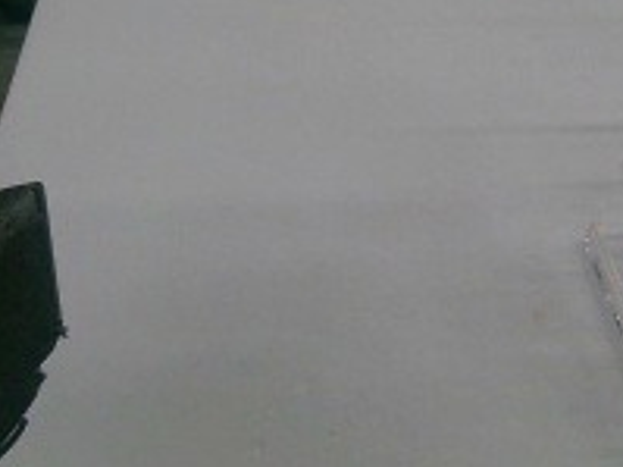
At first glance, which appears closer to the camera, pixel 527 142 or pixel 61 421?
pixel 61 421

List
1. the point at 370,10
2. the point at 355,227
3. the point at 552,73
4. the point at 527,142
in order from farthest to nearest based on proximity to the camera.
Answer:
the point at 370,10 > the point at 552,73 > the point at 527,142 > the point at 355,227

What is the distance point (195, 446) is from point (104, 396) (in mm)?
25

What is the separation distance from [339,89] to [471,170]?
0.054 m

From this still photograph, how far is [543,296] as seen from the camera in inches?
7.15

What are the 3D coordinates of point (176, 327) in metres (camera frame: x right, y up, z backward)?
(-0.034, -0.024, -0.173)

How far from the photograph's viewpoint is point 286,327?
0.174 meters

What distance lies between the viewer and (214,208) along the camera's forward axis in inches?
7.75

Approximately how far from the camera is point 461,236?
19.3 centimetres

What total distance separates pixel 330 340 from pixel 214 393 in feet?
0.103

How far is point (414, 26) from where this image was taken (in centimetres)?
25.1

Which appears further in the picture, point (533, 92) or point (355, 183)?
point (533, 92)

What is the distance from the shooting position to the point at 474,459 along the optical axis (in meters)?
0.155

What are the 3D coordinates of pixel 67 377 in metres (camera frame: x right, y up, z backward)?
(-0.058, -0.034, -0.164)

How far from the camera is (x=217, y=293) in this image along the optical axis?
0.589 feet

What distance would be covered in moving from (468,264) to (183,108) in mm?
104

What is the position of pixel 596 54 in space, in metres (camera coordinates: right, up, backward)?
(0.104, 0.065, -0.243)

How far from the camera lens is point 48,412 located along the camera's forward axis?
15.9 cm

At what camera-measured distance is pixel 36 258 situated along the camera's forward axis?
0.269 feet

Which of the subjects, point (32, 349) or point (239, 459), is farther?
point (239, 459)

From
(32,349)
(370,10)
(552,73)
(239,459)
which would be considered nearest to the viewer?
(32,349)

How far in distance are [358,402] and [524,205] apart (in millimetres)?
80

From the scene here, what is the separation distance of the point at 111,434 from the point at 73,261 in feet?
0.168
